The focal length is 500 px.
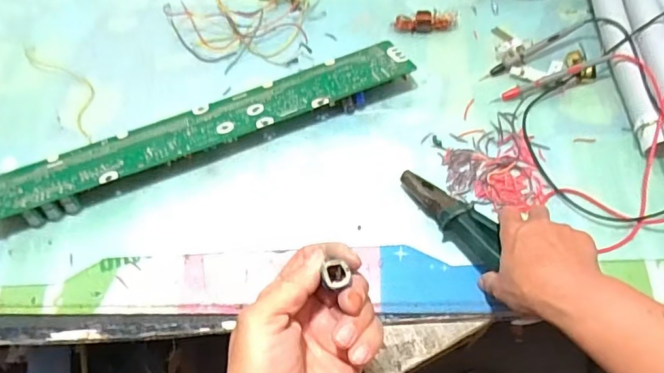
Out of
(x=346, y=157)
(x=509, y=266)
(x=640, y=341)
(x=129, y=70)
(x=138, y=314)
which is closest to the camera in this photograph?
(x=640, y=341)

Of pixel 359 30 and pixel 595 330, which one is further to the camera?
pixel 359 30

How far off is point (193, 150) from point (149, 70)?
0.16 m

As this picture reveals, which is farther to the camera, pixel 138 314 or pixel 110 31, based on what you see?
pixel 110 31

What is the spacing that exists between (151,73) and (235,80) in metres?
0.11

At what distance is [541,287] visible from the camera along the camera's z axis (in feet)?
1.23

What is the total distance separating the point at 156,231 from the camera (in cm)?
54.4

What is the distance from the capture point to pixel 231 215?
1.793 feet

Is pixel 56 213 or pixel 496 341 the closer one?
pixel 56 213

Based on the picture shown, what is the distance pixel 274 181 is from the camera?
0.56 metres

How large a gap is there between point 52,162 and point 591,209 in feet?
1.96

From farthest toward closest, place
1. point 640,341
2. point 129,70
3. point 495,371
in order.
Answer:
point 495,371
point 129,70
point 640,341

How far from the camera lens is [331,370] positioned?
30.1 cm

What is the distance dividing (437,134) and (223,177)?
24.8 centimetres

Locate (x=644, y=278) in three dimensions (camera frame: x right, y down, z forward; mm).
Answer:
(307, 91, 492)

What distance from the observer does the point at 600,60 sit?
588 mm

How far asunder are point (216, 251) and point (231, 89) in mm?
215

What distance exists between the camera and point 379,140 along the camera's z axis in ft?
1.88

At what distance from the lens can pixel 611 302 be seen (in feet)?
1.11

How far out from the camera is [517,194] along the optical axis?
53.2cm

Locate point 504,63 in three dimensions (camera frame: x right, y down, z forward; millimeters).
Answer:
(207, -147, 607)

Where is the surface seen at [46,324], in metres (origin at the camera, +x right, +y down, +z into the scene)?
(-0.293, 0.142, 0.515)

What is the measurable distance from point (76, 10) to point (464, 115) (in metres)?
0.55
